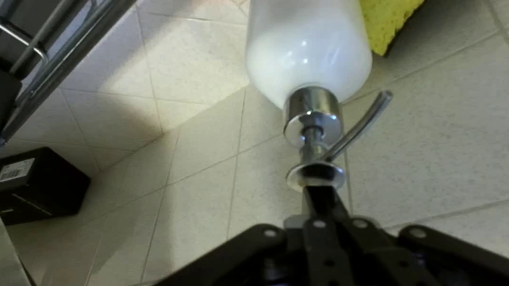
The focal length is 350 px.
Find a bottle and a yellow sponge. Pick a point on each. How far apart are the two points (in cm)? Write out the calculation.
Bottle: pixel (307, 51), depth ≈ 18.1 cm
Yellow sponge: pixel (386, 20), depth ≈ 23.5 cm
Gap across the image ≈ 7.3 cm
Depth gap = 23.5 - 18.1 = 5.4 cm
Distance = √(gap across the image² + depth gap²) = √(7.3² + 5.4²) = 9.1 cm
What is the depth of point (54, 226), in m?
0.569
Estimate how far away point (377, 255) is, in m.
0.101
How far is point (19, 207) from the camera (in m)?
0.518
